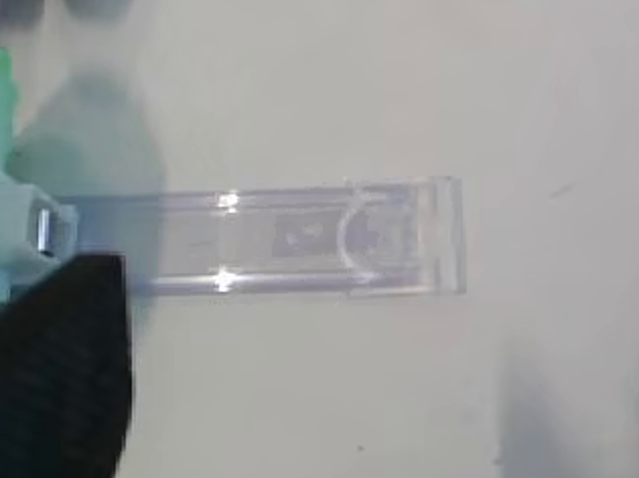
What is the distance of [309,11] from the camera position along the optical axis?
1.161ft

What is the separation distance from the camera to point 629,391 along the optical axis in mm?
302

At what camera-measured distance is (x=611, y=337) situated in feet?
1.007

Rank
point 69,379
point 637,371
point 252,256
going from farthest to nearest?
point 252,256
point 637,371
point 69,379

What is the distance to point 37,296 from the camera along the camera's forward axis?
10.8cm

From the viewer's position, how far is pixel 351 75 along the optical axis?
34.4 centimetres

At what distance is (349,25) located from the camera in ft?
1.147

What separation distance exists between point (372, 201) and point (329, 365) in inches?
2.16

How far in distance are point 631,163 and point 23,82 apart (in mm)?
216

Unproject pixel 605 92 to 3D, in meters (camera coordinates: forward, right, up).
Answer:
(0.328, 0.097, 0.050)

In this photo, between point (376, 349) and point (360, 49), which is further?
point (360, 49)

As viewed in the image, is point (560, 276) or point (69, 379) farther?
point (560, 276)

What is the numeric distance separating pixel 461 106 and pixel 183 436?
0.456ft

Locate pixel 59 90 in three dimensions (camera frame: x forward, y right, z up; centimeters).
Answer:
(35.9, -9.3, 5.4)

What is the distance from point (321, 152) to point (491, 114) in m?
0.060

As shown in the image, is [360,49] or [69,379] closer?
[69,379]

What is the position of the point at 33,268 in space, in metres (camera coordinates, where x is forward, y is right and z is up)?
(0.322, -0.089, -0.008)

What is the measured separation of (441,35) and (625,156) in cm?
7.7

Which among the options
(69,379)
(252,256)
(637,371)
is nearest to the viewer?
(69,379)

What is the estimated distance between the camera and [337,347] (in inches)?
12.57

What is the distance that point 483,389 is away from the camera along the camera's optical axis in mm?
309

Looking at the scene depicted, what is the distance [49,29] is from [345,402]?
175 mm

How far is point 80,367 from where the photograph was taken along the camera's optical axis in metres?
0.108
